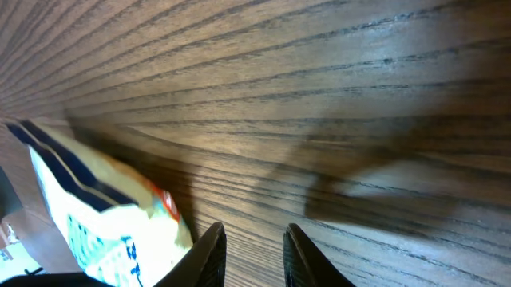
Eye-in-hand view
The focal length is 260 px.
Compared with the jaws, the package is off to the left.
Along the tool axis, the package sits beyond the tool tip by 3.2cm.
